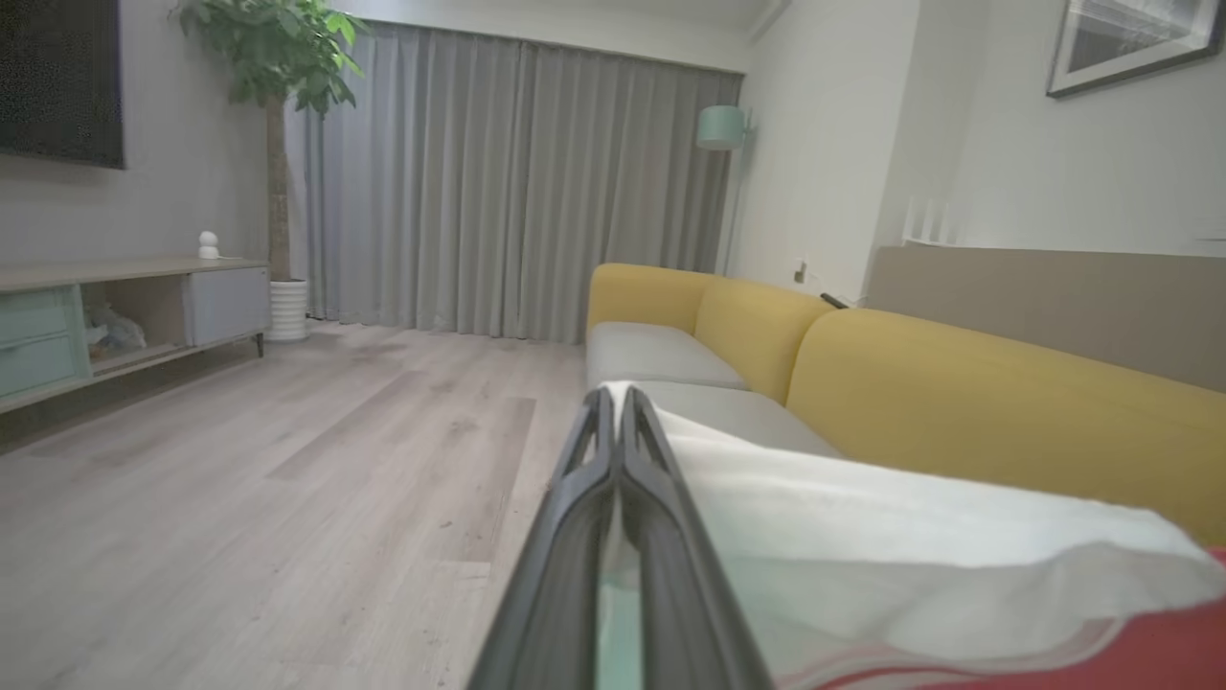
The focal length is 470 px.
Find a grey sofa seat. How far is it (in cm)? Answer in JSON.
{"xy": [738, 413], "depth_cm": 128.9}
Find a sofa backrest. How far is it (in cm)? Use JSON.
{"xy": [934, 399], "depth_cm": 94.1}
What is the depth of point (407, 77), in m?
3.116
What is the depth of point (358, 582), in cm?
100.5
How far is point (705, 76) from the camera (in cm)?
327.7
